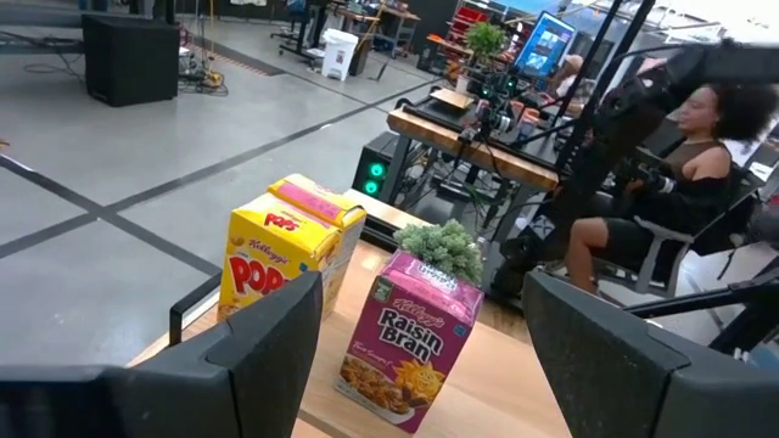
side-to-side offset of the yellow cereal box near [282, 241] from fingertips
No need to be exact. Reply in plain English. Measured sideways from the fingers, the position of the yellow cereal box near [282, 241] is 9cm left.
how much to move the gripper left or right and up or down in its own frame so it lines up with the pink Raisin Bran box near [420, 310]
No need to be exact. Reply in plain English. To center the pink Raisin Bran box near [420, 310] on the tool axis, the gripper moves 1cm right and 9cm down.
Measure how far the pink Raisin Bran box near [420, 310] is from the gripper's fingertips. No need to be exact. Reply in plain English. The distance from the fingertips to the pink Raisin Bran box near [420, 310] is 16cm.
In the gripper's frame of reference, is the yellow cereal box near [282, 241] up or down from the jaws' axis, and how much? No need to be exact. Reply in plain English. The up/down move of the end effector in its own frame that lines it up with the yellow cereal box near [282, 241] is 5cm down.
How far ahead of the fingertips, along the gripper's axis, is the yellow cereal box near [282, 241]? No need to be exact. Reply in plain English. In the pointing direction, the distance still to close between the jaws and the yellow cereal box near [282, 241] is 15cm.
